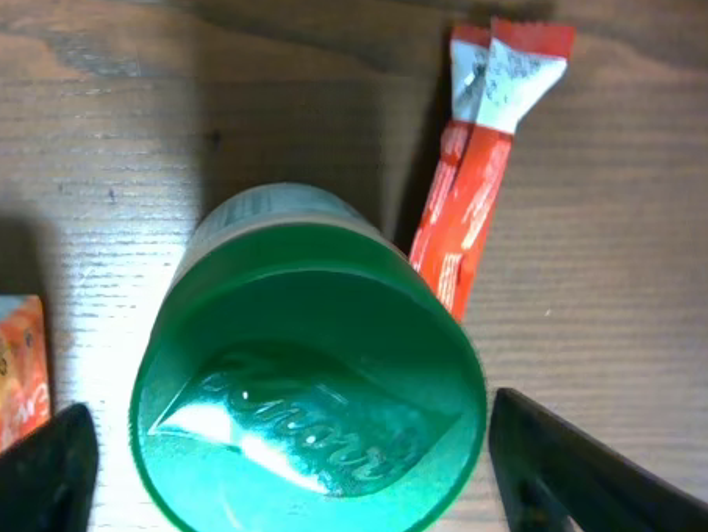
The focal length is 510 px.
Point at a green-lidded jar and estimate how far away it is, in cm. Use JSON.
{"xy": [308, 409], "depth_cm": 9.0}
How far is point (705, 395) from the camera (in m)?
0.19
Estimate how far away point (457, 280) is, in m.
0.16
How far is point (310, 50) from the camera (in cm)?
15.3
